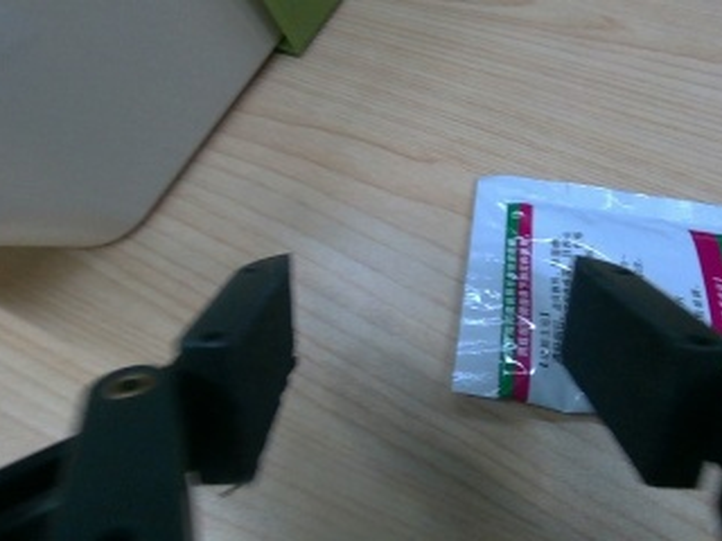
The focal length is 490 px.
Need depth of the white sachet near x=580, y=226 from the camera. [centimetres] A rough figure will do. The depth is 13 cm.
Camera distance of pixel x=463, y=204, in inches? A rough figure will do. Depth: 6 in.
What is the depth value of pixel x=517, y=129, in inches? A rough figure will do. It's roughly 6 in from the lens.
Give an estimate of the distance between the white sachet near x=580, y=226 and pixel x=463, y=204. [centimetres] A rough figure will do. ~3 cm
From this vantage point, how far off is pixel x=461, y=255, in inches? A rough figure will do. Depth: 5 in.
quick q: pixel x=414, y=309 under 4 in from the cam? no
